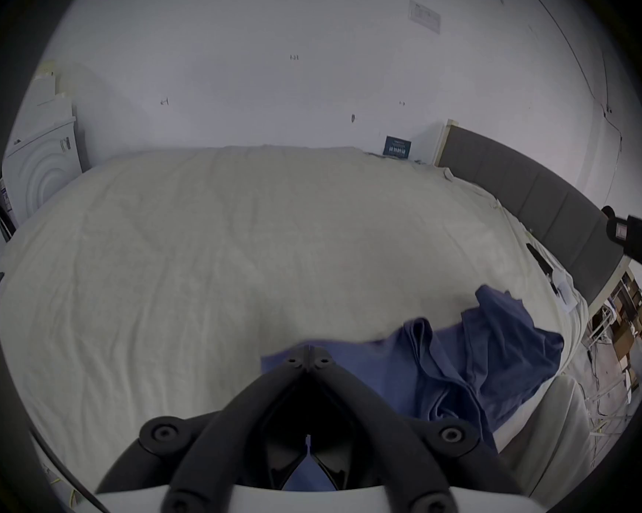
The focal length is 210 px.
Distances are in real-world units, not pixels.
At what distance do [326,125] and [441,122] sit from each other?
29.66 inches

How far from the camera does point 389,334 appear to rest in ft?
0.771

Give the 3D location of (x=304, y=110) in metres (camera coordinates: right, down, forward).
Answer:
(-0.074, -0.727, 0.882)

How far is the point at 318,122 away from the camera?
0.935 metres

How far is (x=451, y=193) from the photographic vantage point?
69.6 centimetres

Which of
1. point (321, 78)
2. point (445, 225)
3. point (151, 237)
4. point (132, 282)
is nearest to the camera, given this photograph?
point (132, 282)

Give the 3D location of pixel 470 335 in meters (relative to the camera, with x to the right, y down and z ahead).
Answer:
(0.198, 0.103, 0.218)

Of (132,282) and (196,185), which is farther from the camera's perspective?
(196,185)

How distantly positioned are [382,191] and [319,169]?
0.212 m

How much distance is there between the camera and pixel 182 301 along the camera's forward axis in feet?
0.698

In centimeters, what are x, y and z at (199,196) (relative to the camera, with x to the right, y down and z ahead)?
(-26.8, -13.3, 40.0)

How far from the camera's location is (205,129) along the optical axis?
0.816 metres

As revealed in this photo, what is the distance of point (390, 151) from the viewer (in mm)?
1109

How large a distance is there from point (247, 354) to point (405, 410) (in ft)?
0.542

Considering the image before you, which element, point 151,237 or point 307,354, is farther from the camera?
point 151,237

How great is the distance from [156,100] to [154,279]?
108.9 cm

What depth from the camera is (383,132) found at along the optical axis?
1.025 m

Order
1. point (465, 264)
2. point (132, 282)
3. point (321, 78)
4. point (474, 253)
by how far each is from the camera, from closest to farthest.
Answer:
point (132, 282) < point (465, 264) < point (474, 253) < point (321, 78)

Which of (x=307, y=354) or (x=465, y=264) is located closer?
(x=307, y=354)

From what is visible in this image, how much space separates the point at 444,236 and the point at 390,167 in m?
0.493

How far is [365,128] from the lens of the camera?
39.34 inches

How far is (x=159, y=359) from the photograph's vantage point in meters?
0.155

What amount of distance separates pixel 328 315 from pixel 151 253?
28.4 cm
